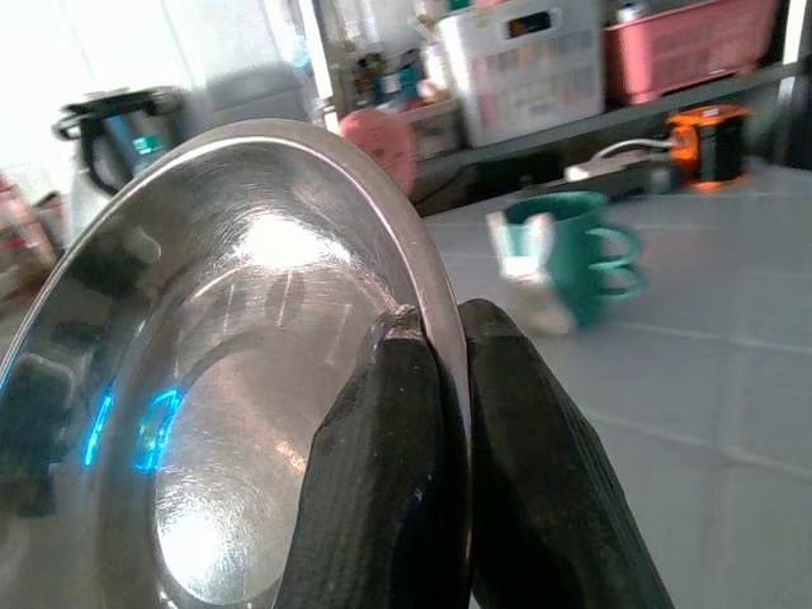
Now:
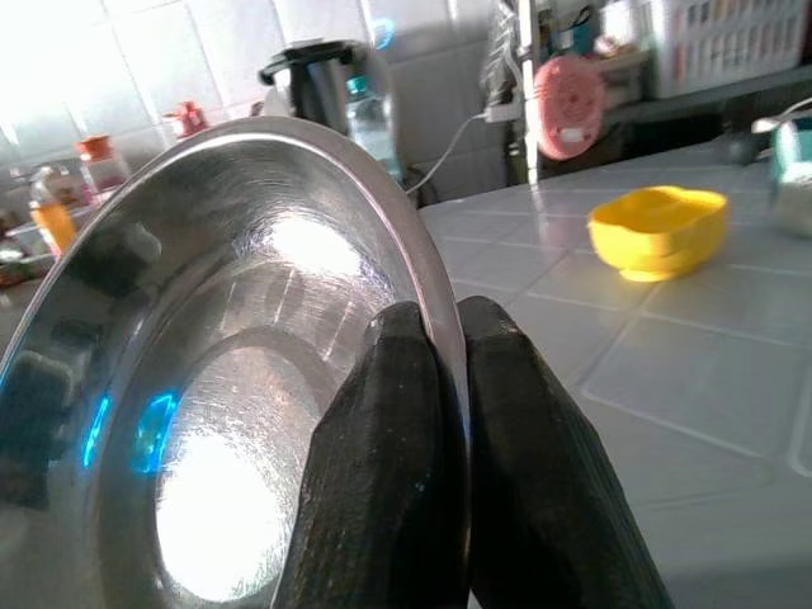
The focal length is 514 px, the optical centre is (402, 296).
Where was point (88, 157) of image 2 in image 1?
out of view
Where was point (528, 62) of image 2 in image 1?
[332, 115]
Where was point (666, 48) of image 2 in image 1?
[473, 97]
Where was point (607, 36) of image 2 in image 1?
[429, 80]
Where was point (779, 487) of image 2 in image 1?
out of view
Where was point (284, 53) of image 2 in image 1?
[71, 108]
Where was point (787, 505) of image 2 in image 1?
out of view
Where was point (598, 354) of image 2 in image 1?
hidden
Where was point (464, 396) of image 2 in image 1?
on the gripper
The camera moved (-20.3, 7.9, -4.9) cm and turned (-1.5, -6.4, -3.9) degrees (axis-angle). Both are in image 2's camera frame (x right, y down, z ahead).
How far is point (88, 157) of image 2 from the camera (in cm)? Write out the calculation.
Same point in image 1: out of view, so can't triangulate
Depth by eye ≈ 103.2 cm
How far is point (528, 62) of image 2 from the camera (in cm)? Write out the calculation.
Same point in image 1: (332, 115)
Lens distortion: small
With the camera's turn undone = (332, 115) rotated by (1.5, 6.4, 3.9) degrees = (402, 99)
Parallax in x = 402 − 528 = -126 px
Pixels from centre = 402 − 402 = 0 px
Depth = (focal length × move right − pixels from centre × move ahead) / parallax = (514 × (-20.3) − 0 × (-4.9)) / (-126) = (-10434.2 − 0) / (-126) = -10434.2 / (-126) = 82.8 cm
